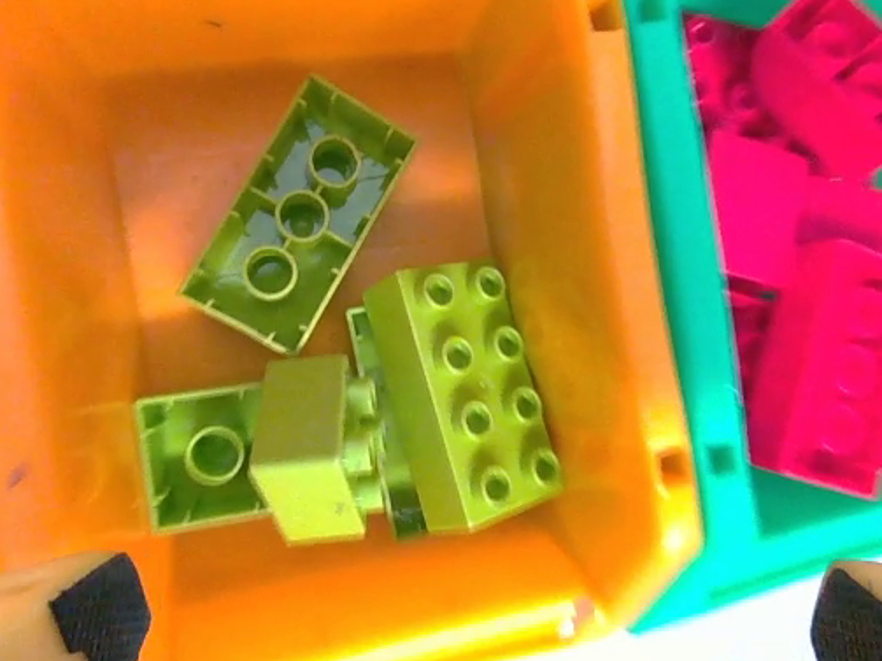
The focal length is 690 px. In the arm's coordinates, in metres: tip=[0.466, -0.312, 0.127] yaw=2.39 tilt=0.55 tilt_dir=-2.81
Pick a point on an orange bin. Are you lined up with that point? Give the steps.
Orange bin: at (27, 263)
Going straight down, the gripper lands at: (390, 490)
Offset right in the picture ~ -0.066 m
Offset up in the picture ~ 0.046 m
Picture right, in the arm's axes = (cos(yaw), sin(yaw)) = (cos(2.39), sin(2.39)) = (-0.731, 0.683)
Picture up, in the arm's axes = (-sin(yaw), cos(yaw)) = (-0.683, -0.731)
Move = offset right * picture right + offset up * picture up = -0.066 * (-0.731, 0.683) + 0.046 * (-0.683, -0.731) = (0.017, -0.079) m
New position = tip + move = (0.466, -0.312) + (0.017, -0.079) = (0.483, -0.391) m
Length of the move = sqrt(0.017**2 + (-0.079)**2) = 0.081 m
Lined up (within 0.02 m)? 0.081 >= 0.02, so no
